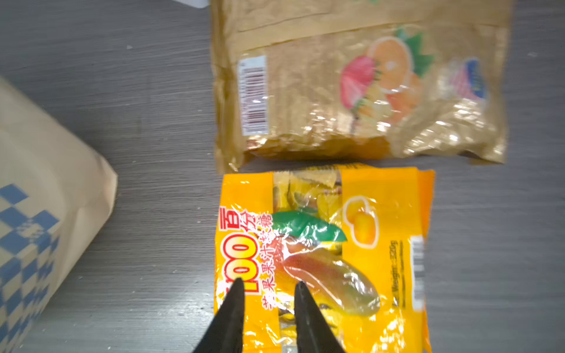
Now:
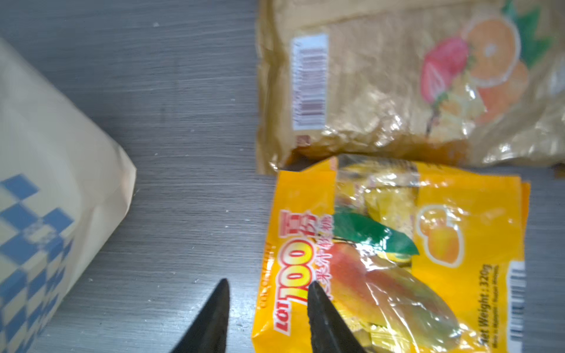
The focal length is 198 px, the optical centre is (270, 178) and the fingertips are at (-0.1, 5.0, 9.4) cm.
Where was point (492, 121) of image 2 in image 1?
[402, 121]
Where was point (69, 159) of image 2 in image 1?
[54, 169]
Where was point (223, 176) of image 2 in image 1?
[194, 177]
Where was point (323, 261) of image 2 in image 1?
[267, 255]
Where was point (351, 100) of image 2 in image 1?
[287, 109]
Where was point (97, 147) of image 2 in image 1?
[80, 158]
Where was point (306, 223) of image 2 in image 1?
[246, 219]
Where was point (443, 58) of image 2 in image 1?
[356, 72]
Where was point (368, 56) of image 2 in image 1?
[297, 73]
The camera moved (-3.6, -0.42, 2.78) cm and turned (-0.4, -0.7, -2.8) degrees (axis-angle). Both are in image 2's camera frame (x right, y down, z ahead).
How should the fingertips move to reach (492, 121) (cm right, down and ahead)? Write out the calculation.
Same point in image 1: (402, 121)
Lens distortion: small
Without the rotation = (402, 121) rotated by (0.4, 0.7, 2.8) degrees = (408, 126)
Shift in x = 408 − 492 = -84 px
Pixels from centre = 408 − 270 = 138 px
Depth = (focal length × move right − pixels from centre × move ahead) / shift = (198 × (-3.6) − 138 × 2.78) / (-84) = (-712.8 − 383.64) / (-84) = -1096.44 / (-84) = 13.1 cm
Right of the camera ≈ 14.7 cm
Down from the camera ≈ -3.5 cm
From the fingertips = (right, down, depth) − fingertips = (14.7, -3.5, 13.1) − (-0.1, 5.0, 9.4) = (14.8, -8.5, 3.7) cm
Would the fingertips close on that exact spot? no
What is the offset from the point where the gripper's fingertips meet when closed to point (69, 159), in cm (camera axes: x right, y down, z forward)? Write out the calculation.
Same point in image 1: (54, 169)
Lens distortion: small
Without the rotation = (54, 169) rotated by (0.4, 0.7, 2.8) degrees = (60, 157)
Shift in x = 60 − 69 = -9 px, too small to triangulate
Estimated depth ≈ 13.8 cm
Right of the camera = (x − centre x) × depth / focal length = (69 − 270) × 13.8 / 198 = -14.0 cm
Down from the camera = (y − centre y) × depth / focal length = (159 − 178) × 13.8 / 198 = -1.3 cm
From the fingertips = (right, down, depth) − fingertips = (-14.0, -1.3, 13.8) − (-0.1, 5.0, 9.4) = (-13.9, -6.3, 4.4) cm
Would the fingertips close on that exact spot? no
